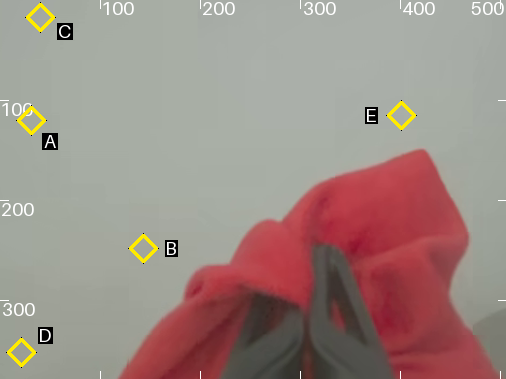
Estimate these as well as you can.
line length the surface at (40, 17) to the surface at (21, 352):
0.25 m
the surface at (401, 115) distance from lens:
0.59 m
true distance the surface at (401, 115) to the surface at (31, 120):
0.38 m
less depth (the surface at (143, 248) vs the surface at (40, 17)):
The surface at (40, 17)
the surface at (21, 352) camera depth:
0.43 m
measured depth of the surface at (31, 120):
0.41 m
